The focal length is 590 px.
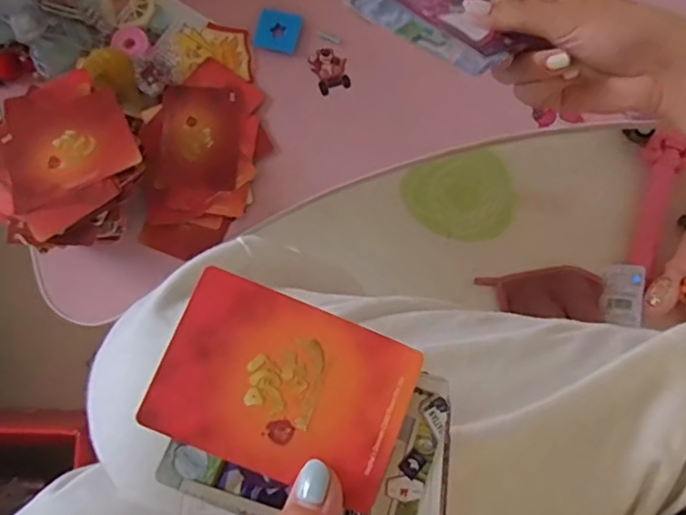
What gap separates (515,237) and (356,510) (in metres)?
0.580

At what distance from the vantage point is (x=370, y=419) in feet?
0.671

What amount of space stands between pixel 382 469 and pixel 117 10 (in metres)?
0.443

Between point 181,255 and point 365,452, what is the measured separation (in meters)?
0.290

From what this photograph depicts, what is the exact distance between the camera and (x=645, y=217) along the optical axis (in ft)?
2.540

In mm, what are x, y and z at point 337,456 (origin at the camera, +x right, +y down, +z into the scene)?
(-2, 69, 202)

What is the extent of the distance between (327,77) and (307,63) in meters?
0.021

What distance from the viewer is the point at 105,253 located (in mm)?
441

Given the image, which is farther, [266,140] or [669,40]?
[266,140]

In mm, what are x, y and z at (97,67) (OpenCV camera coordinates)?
(-182, -141, 436)

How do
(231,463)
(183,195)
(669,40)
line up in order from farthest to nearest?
(183,195) → (669,40) → (231,463)

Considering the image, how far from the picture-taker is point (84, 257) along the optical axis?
1.441 ft

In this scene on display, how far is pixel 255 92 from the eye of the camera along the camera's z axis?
18.54 inches

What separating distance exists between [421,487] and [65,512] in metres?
0.182

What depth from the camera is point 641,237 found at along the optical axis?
0.783 meters

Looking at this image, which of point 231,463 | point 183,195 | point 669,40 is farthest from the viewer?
point 183,195

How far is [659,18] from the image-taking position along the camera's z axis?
304mm

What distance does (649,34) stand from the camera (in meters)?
0.300

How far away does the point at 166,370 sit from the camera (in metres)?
0.199

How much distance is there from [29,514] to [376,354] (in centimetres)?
20.4

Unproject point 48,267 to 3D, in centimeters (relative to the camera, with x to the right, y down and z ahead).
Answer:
(-21.9, 0.7, 43.5)

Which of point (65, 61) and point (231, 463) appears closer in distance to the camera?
point (231, 463)
